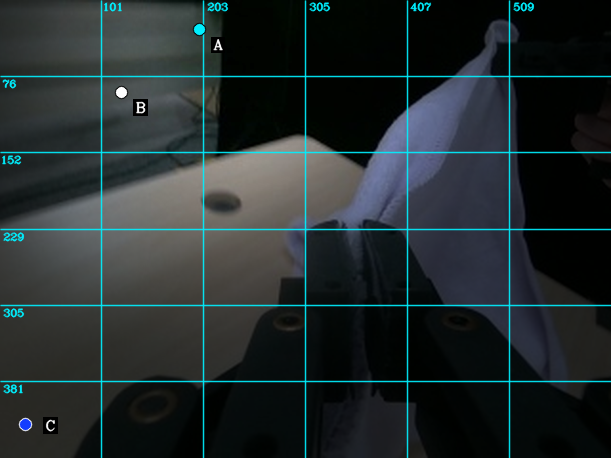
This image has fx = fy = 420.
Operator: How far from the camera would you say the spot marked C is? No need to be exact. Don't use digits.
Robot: Twenty-eight centimetres.
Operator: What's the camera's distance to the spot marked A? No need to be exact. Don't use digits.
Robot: One hundred seventy-one centimetres.
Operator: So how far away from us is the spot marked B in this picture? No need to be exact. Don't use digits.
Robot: One hundred fifty-seven centimetres.
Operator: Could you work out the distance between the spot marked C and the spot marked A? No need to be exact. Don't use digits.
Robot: One hundred seventy-four centimetres.
